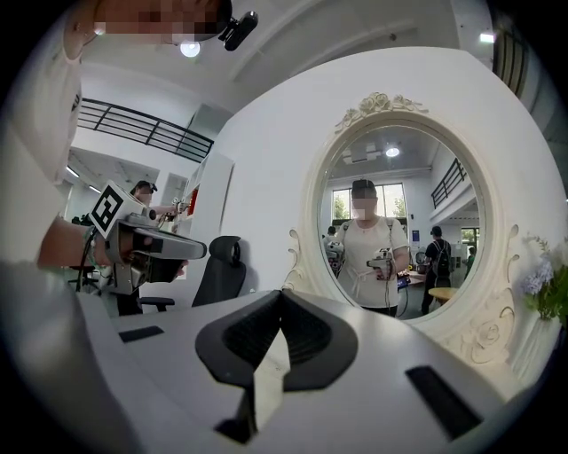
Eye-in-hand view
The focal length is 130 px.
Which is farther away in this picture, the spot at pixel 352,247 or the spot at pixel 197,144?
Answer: the spot at pixel 197,144
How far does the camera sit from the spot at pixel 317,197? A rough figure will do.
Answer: about 410mm
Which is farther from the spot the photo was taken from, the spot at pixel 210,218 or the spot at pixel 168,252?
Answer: the spot at pixel 210,218
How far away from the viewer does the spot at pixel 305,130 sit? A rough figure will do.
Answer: about 558mm
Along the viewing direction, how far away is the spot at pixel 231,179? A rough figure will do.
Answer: about 1197mm
